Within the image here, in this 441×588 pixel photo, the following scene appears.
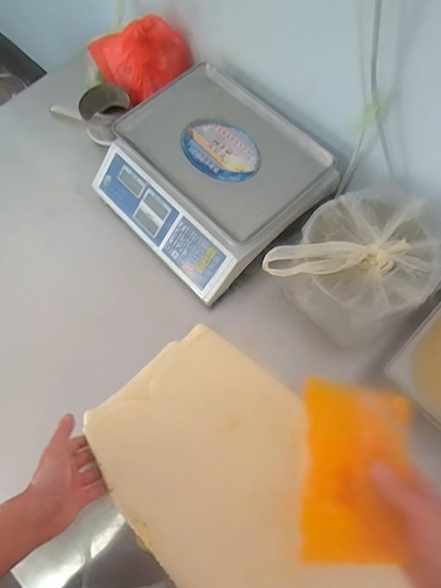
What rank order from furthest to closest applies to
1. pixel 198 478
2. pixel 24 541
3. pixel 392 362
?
pixel 198 478 → pixel 392 362 → pixel 24 541

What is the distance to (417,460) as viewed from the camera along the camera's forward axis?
62.8 cm

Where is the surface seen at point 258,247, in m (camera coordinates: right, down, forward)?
(0.063, -0.076, 0.667)

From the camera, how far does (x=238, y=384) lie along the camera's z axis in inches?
27.36

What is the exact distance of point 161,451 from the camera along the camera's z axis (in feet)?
2.167

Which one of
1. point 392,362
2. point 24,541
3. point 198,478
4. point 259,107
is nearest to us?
point 24,541

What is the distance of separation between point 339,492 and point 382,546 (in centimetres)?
6.1

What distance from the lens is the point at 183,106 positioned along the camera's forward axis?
0.729 m

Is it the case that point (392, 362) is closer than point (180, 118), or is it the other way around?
point (392, 362)

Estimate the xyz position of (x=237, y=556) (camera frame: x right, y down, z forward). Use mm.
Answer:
(28, 414, 639)

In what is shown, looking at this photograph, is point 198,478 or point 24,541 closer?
point 24,541

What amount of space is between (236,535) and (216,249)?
1.514 ft

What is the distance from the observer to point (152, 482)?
0.652 m

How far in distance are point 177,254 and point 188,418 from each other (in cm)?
27.8

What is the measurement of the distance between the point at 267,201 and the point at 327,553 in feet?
1.588

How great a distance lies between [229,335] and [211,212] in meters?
0.219

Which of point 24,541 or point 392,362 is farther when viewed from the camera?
point 392,362

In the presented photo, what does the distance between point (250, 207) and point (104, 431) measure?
16.51 inches

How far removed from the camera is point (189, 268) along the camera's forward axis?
692mm

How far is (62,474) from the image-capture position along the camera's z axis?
0.497 m

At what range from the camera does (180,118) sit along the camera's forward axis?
720mm

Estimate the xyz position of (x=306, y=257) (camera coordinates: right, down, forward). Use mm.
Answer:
(129, -55, 608)

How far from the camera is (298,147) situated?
0.703 m
